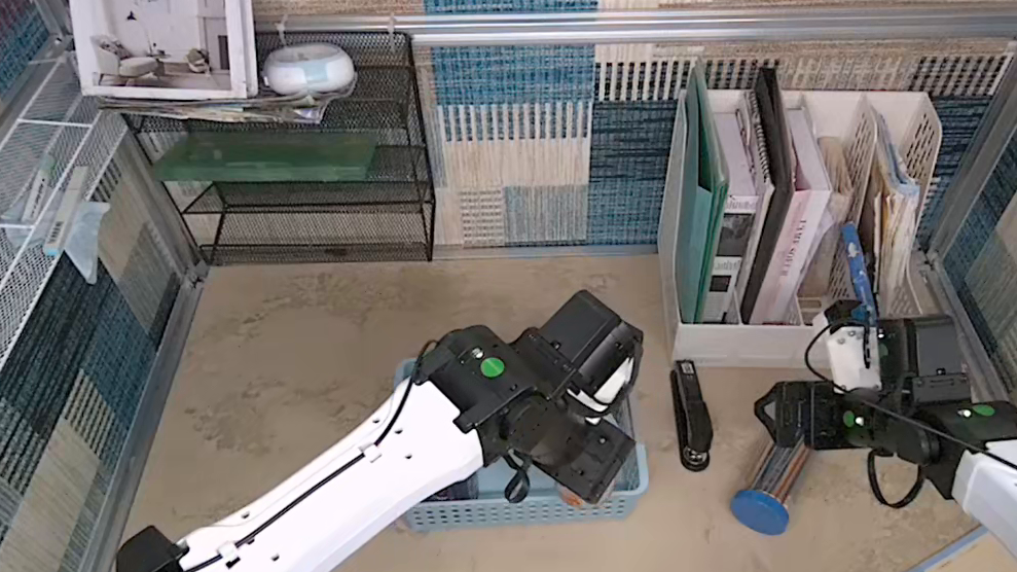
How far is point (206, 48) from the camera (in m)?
0.817
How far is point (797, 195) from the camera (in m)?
0.871
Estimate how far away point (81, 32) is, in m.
0.805
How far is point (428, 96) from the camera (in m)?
1.060
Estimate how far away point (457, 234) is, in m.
1.242
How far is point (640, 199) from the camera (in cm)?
121.2
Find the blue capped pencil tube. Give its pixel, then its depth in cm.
(764, 506), 89.6 cm
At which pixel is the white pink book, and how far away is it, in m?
(795, 214), 0.880 m
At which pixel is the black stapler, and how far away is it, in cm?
(687, 395), 103.2 cm
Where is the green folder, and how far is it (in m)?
(702, 183), 0.864 m
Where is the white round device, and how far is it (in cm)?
(297, 67), 88.1 cm
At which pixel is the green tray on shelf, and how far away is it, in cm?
(310, 156), 101.4 cm
